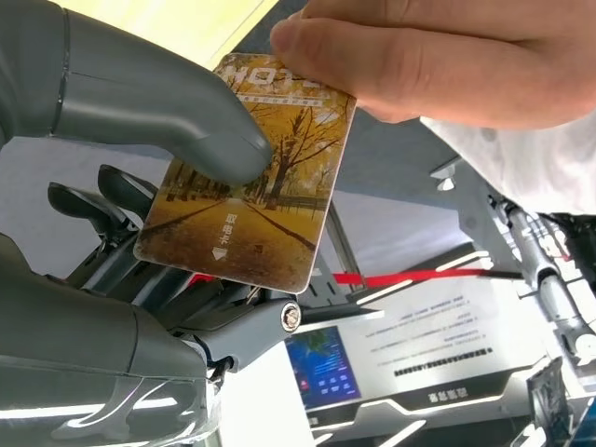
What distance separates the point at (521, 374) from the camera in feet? 22.1 ft.
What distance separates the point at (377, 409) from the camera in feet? 26.4 ft.
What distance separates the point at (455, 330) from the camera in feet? 24.1 ft.
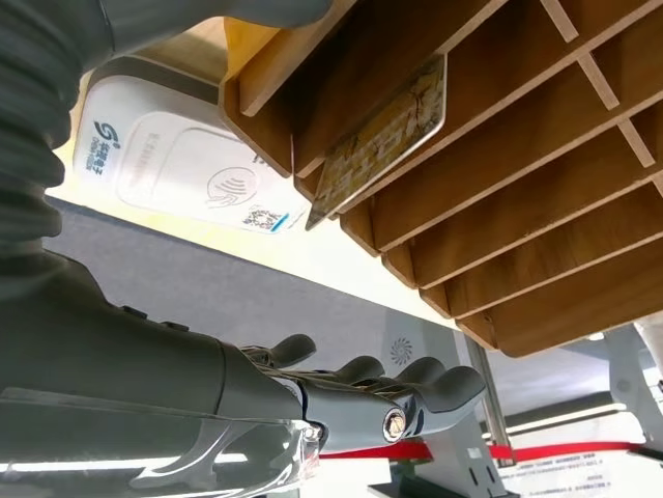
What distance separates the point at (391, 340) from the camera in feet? 5.2 ft.
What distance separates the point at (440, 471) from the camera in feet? 4.4 ft.
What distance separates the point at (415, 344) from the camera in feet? 4.9 ft.
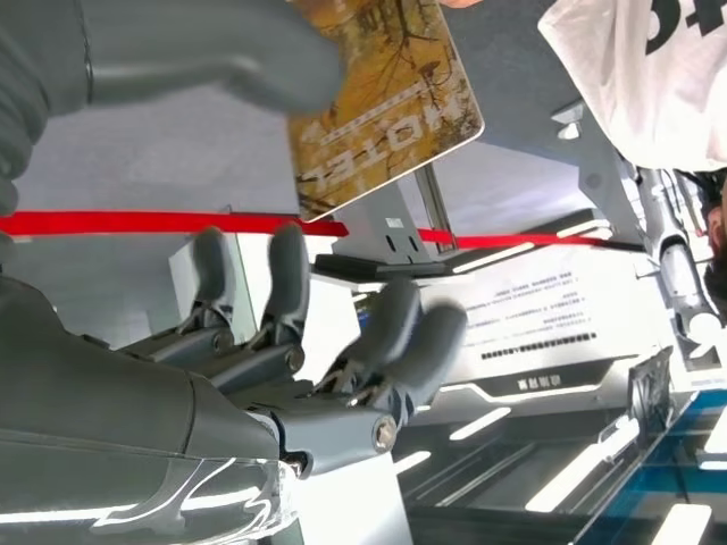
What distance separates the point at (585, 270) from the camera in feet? 23.8 ft.
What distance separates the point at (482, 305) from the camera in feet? 27.0 ft.
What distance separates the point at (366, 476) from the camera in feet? 12.1 ft.
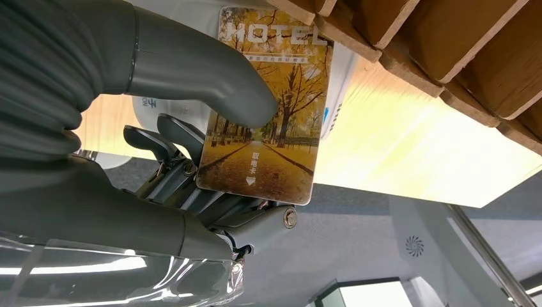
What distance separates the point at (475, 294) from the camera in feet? 3.5 ft.
